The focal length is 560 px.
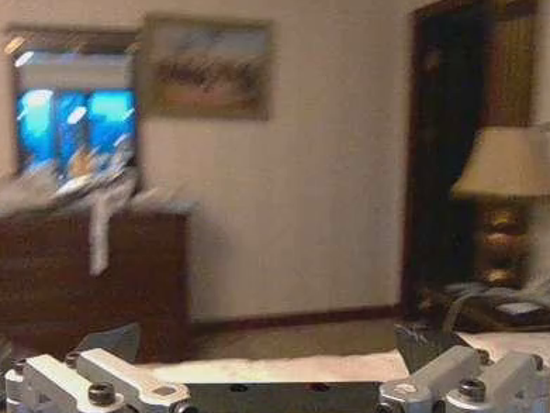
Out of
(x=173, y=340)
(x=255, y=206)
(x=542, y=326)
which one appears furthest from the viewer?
(x=255, y=206)

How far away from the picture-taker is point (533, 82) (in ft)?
9.077

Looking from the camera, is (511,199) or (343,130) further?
(343,130)

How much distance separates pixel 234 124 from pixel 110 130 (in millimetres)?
781

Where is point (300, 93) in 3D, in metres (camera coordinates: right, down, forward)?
(0.164, -0.743, 3.675)

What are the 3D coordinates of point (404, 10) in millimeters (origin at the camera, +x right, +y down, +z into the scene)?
(878, -1333, 3826)

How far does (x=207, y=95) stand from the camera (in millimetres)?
3476

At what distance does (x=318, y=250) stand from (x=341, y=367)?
2.185m

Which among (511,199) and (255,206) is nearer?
(511,199)

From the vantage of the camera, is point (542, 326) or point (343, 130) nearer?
point (542, 326)

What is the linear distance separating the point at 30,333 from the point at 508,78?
110.45 inches

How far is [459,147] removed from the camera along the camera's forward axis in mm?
3513

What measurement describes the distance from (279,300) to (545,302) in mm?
1849

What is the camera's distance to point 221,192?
3586mm

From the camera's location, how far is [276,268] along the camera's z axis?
377.1cm

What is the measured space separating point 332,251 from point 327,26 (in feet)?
4.975

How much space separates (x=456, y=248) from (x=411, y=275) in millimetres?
422

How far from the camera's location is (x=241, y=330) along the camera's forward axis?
373.8 centimetres

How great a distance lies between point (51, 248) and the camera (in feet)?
9.202

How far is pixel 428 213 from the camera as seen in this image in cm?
380.5

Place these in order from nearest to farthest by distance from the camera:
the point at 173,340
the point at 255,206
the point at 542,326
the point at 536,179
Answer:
the point at 542,326 → the point at 536,179 → the point at 173,340 → the point at 255,206

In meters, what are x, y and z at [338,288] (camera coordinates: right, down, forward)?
(0.442, 0.574, 3.938)

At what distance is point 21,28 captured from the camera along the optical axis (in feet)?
9.999
